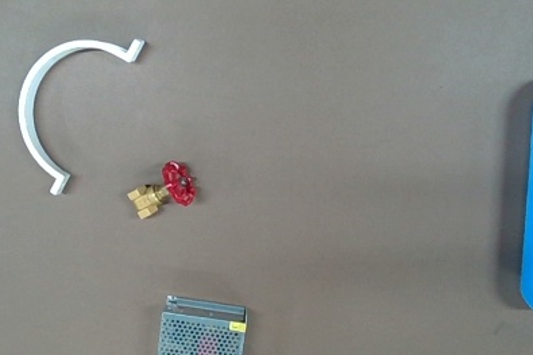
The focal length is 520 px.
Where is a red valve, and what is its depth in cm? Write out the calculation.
Location: (177, 174)
Opposite edges: (169, 161), (189, 203)
Apparent span = sqrt((189 - 169)**2 + (203 - 161)**2) = 47 px
True span ~ 5.0 cm
Distance = focal length * true span / apparent span = 520 * 5.0 / 47 = 55.3 cm
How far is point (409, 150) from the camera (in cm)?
59.1
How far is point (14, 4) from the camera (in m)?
0.582
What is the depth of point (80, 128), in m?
0.607
